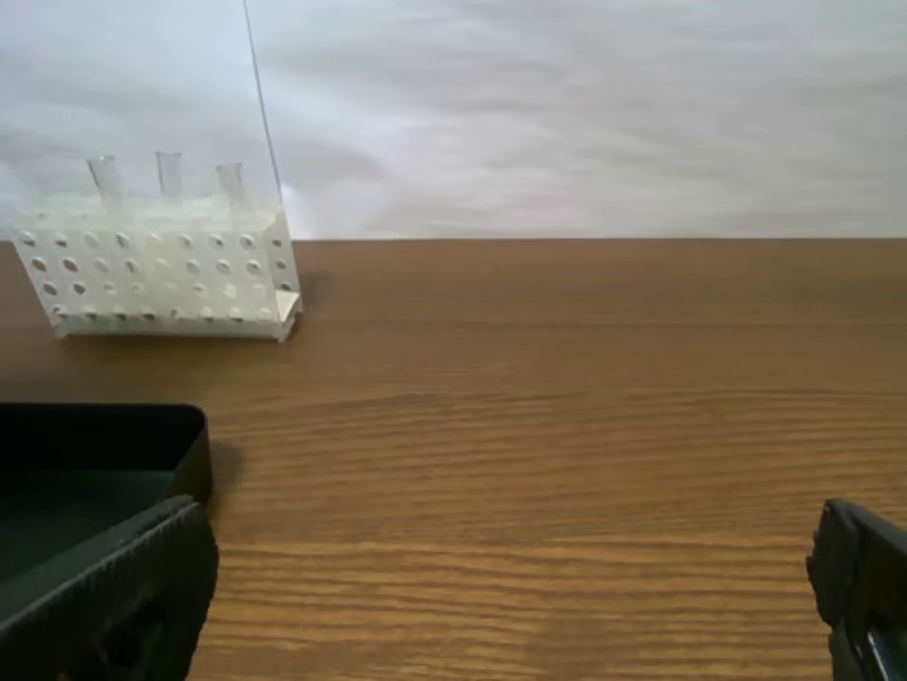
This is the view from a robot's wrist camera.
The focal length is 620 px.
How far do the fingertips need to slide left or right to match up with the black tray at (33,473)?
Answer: Left 27.9 centimetres
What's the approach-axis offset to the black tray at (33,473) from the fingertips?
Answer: Approximately 15.9 centimetres
